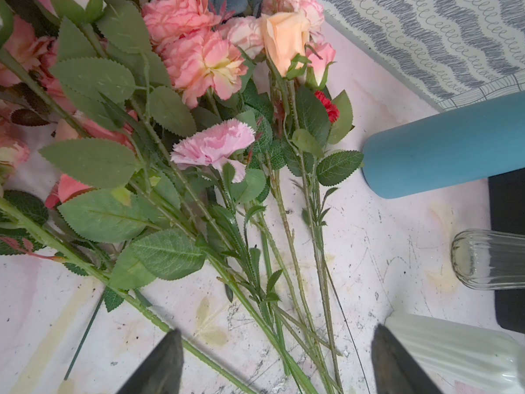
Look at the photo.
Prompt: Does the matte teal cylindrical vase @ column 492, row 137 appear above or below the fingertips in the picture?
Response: Above

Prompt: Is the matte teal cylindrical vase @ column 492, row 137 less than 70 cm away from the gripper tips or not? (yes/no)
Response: Yes

